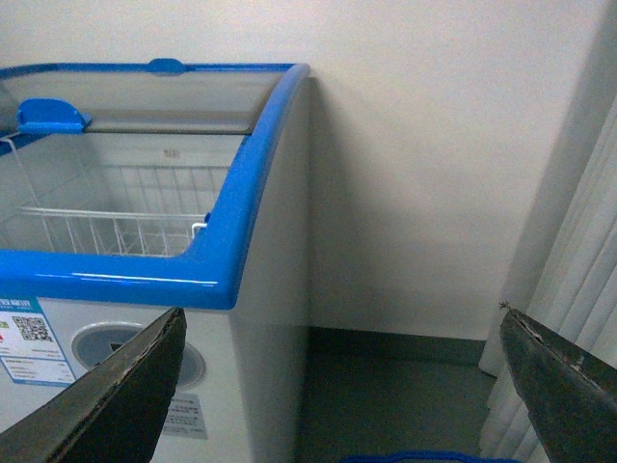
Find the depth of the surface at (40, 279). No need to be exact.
About 0.28 meters
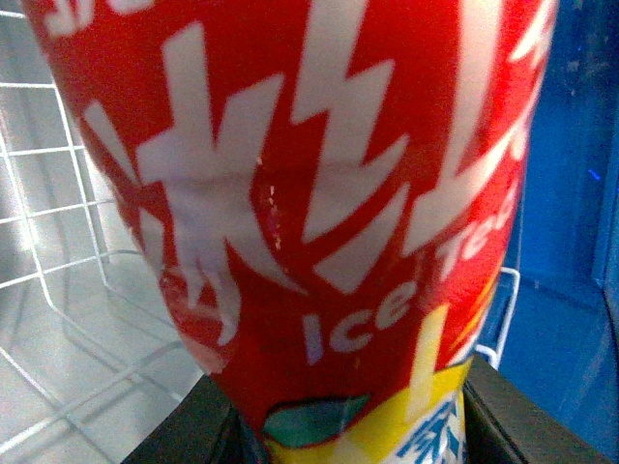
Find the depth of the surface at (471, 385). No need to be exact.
About 0.07 meters
